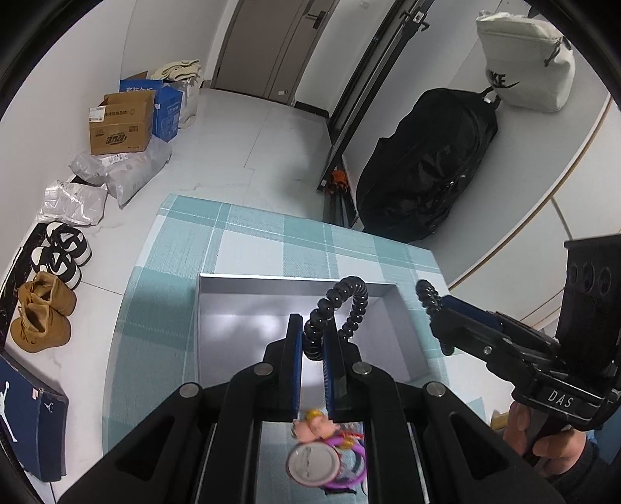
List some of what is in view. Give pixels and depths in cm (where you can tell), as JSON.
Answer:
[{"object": "open grey box", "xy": [295, 277]}, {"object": "dark blue shoebox", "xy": [30, 418]}, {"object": "checked cloth", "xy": [247, 240], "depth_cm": 27.2}, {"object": "white bag", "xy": [523, 61]}, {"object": "blue carton", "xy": [167, 112], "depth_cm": 82.0}, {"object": "cardboard carton", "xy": [119, 124]}]

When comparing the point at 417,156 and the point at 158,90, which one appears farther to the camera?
the point at 158,90

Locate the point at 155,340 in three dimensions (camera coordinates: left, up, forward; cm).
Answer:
(13.0, -6.4, 16.4)

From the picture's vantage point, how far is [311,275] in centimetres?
27.6

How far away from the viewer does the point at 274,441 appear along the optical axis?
153mm

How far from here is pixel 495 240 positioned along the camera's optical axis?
1.268ft

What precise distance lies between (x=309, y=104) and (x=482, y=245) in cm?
223.8

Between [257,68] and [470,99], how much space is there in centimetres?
213.4

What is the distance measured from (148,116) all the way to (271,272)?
0.931 metres

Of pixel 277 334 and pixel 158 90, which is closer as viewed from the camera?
pixel 277 334

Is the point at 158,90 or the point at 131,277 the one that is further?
the point at 158,90

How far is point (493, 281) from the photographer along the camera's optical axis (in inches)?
19.75

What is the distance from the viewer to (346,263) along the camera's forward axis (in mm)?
312

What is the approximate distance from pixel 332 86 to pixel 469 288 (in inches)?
87.32

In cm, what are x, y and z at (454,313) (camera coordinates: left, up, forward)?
(-8.3, -2.8, 11.7)

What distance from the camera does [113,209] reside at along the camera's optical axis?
0.657m

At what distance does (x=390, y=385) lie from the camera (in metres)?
0.067

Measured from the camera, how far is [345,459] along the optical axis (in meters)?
0.158
